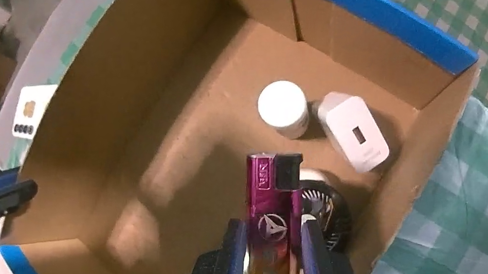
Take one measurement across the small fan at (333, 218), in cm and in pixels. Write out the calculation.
Actual size ≈ 4.8 cm
Edge pixels: (306, 179), (348, 241)
Size in the image = √((348 − 306)² + (241 − 179)²) = 75 px
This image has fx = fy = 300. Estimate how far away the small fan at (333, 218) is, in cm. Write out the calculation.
Distance = focal length × actual size ÷ size in the image = 300 × 4.8 ÷ 75 = 19.2 cm
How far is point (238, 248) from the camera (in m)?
0.10
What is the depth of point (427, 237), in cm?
21.9
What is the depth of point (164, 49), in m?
0.25
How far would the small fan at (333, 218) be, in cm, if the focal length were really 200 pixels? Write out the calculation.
Distance = focal length × actual size ÷ size in the image = 200 × 4.8 ÷ 75 = 12.8 cm
